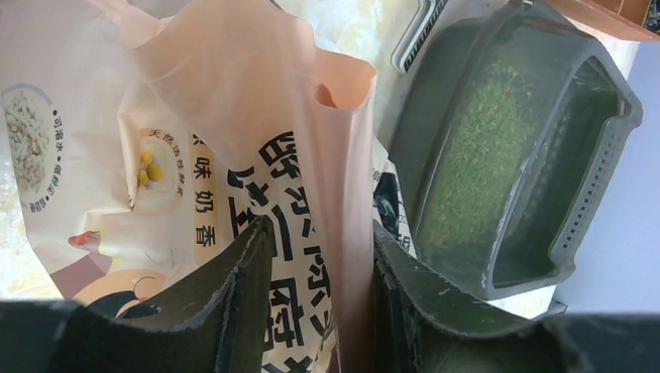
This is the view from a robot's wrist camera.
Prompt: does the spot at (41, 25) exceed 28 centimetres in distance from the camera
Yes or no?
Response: No.

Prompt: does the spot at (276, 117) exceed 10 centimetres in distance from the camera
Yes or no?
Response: Yes.

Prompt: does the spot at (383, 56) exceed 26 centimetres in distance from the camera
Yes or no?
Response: Yes.

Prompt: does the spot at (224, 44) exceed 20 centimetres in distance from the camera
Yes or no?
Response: No.

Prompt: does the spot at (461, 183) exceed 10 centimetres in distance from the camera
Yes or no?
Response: Yes.

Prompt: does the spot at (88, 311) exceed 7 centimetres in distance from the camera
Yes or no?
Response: No.

